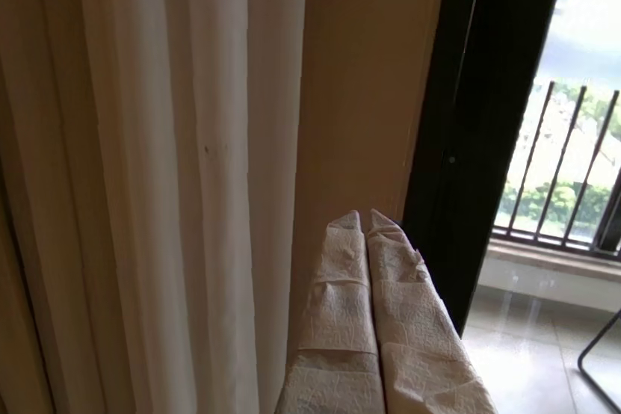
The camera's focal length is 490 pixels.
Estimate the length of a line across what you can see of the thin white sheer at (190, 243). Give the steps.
Real size ≈ 17.3 cm
Endpoints: (113, 243), (291, 243)
Size in pixels = 291 − 113 = 178 px
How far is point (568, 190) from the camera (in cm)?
207.8
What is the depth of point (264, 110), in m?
0.438
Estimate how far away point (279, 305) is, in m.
0.541
